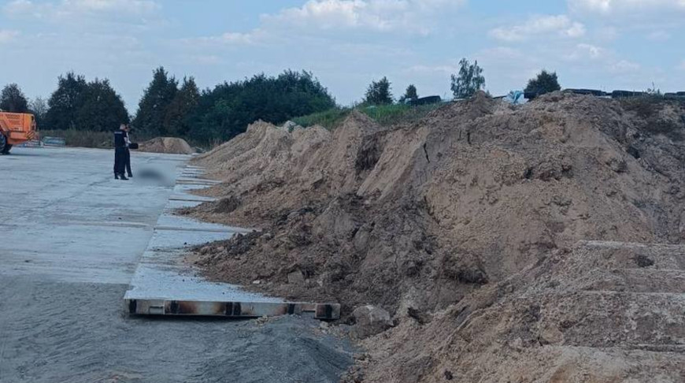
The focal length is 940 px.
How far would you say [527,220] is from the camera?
975 centimetres

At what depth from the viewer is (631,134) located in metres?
12.8

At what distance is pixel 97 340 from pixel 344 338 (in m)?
2.15

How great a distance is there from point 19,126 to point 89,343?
3449 cm

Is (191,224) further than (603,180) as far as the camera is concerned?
Yes

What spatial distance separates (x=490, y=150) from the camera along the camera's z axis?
35.6 ft

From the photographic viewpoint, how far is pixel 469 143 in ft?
39.1

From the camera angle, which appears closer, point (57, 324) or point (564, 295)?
point (564, 295)

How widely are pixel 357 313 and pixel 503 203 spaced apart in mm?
2462

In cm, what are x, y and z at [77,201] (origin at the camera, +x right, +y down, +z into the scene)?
(-590, 22, 2091)

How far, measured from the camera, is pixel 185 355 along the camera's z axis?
7754 millimetres

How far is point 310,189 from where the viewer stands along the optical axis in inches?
774

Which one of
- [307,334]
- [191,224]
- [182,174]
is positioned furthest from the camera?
[182,174]

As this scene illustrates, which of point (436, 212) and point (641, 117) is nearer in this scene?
point (436, 212)

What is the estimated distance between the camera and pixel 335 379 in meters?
6.94

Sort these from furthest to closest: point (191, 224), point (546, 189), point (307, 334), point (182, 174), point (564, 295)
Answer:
point (182, 174)
point (191, 224)
point (546, 189)
point (307, 334)
point (564, 295)

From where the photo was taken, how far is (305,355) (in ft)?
24.2

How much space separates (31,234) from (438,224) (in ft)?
24.0

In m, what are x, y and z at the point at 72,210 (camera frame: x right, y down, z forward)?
(-5.39, 0.39, 18.75)

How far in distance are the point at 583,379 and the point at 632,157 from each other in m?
7.55

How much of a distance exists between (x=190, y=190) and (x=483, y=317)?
2104 cm

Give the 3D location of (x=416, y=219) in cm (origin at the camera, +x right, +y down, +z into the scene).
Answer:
(82, 31, 1046)

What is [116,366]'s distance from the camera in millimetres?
7336
